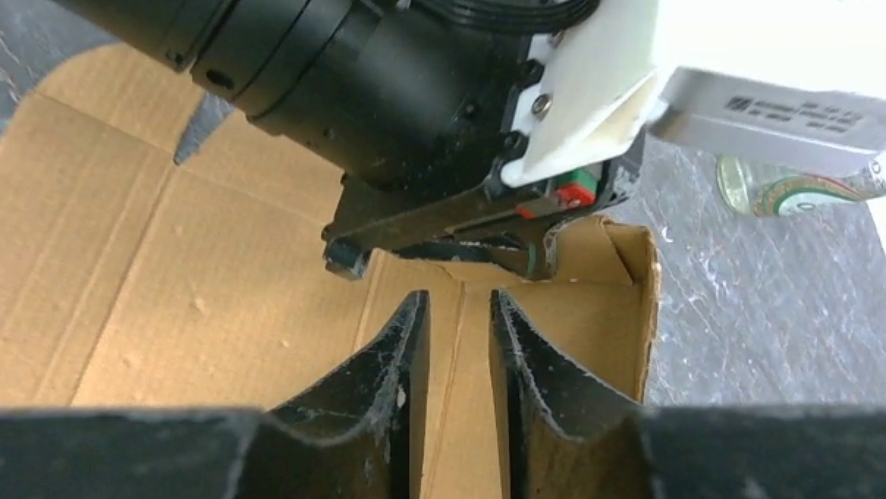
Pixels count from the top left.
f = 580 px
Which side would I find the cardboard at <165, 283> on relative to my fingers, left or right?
left

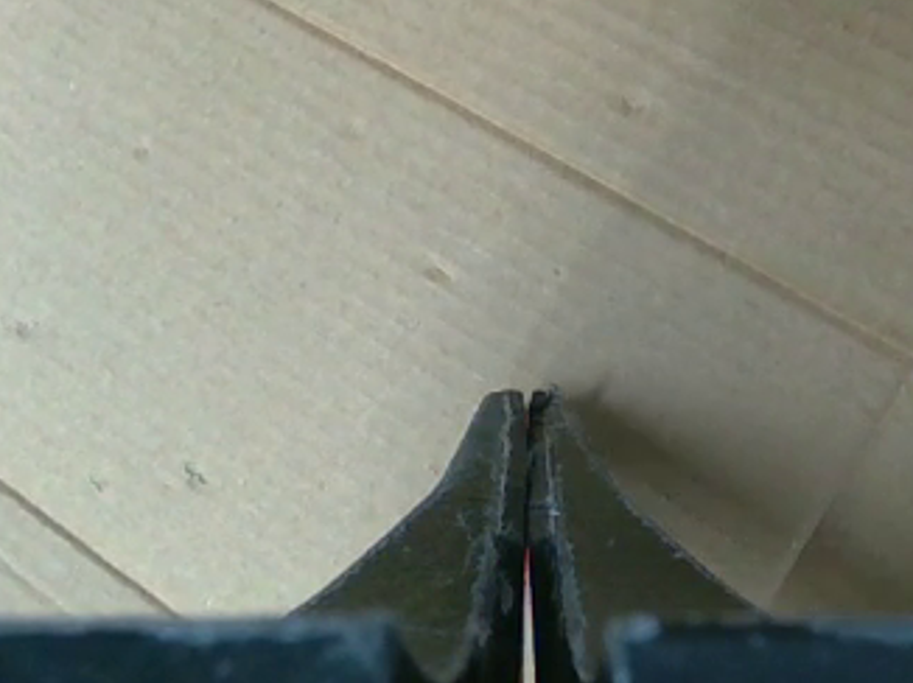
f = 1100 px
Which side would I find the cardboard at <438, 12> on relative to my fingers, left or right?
left

